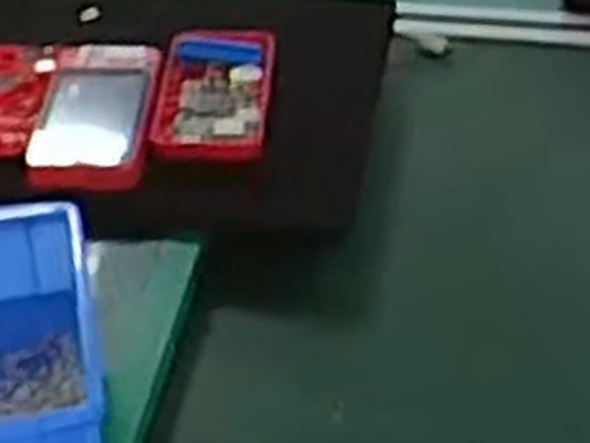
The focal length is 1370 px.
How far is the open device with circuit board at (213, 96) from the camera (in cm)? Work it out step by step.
Edges: (213, 31), (213, 162)
Actual span ~ 7.8 cm
Span in pixels = 162 - 31 = 131 px
Distance from the camera = focal length * actual span / span in pixels = 1370 * 7.8 / 131 = 81.6 cm
